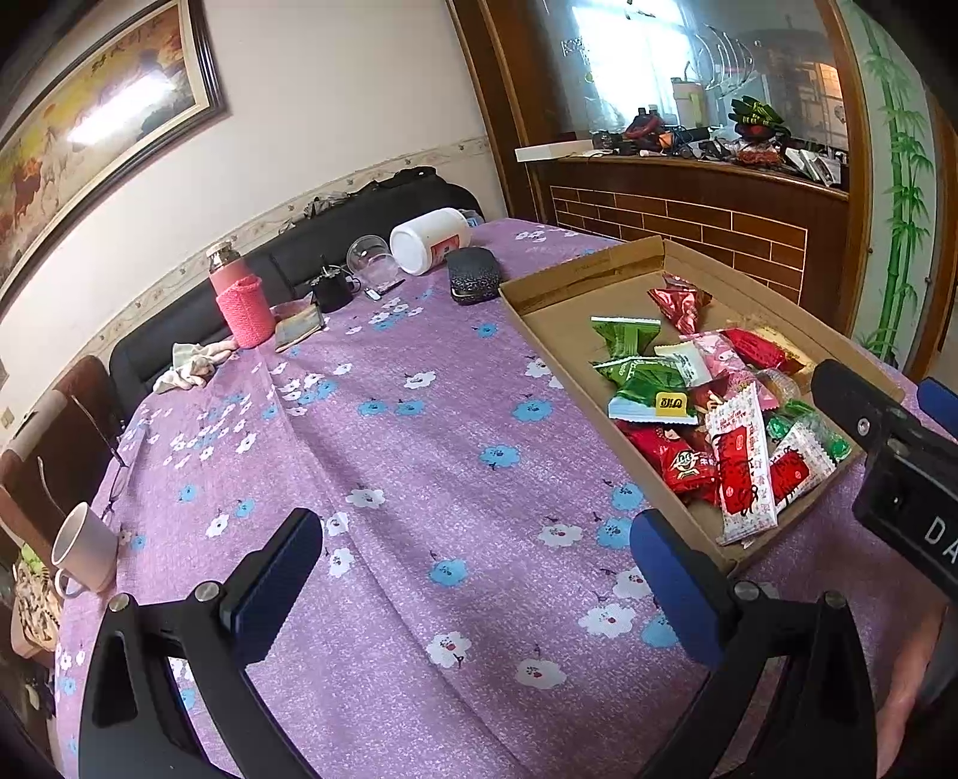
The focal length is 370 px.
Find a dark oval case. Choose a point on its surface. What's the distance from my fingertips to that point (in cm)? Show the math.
Where the fingertips would meet: pixel (475, 498), depth ≈ 13.1 cm
Dark oval case: pixel (473, 276), depth ≈ 39.7 cm
Forward = object depth - fingertip depth = 39.7 - 13.1 = 26.6 cm
Right of the fingertips ≈ -0.3 cm
Down from the fingertips ≈ -17.7 cm
Straight-line distance = sqrt(forward^2 + right^2 + down^2) = sqrt(26.6^2 + (-0.3)^2 + (-17.7)^2) = 32.0 cm
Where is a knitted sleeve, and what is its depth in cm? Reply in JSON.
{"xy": [240, 300], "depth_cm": 49.0}
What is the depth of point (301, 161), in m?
1.273
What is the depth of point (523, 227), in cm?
61.3
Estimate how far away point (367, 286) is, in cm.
57.5
